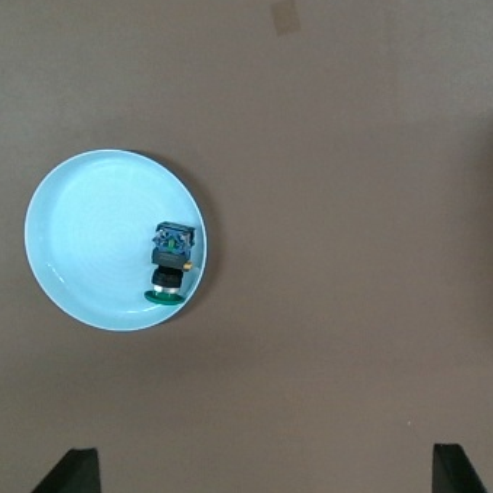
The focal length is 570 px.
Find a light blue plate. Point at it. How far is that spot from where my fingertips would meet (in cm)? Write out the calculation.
Where the fingertips would meet: at (270, 456), depth ≈ 16.4 cm
Light blue plate: at (95, 211), depth ≈ 57.2 cm
Ahead = object depth - fingertip depth = 57.2 - 16.4 = 40.8 cm
Right of the fingertips ≈ -20.3 cm
Down from the fingertips ≈ -9.4 cm
Distance = √(ahead² + right² + down²) = √(40.8² + (-20.3)² + (-9.4)²) = 46.5 cm
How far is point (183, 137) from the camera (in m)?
0.555
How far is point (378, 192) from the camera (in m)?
0.556
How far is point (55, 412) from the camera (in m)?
0.619
